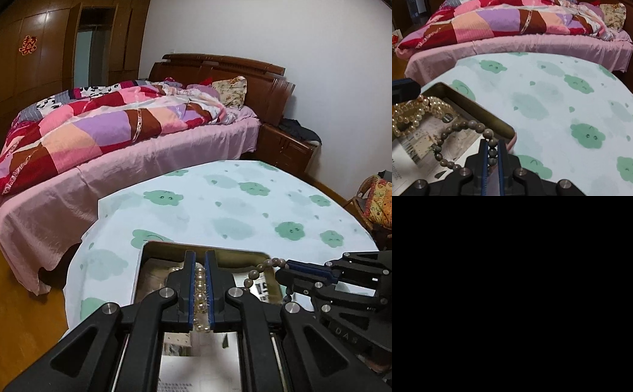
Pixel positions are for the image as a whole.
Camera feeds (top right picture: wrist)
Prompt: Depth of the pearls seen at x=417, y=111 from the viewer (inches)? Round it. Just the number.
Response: 5

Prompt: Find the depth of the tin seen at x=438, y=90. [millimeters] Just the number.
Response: 209

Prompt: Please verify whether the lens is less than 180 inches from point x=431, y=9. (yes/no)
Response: yes

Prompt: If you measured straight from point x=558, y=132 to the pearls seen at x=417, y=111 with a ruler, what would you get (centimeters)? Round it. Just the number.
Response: 19

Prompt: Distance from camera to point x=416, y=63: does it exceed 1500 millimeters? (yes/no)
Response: no

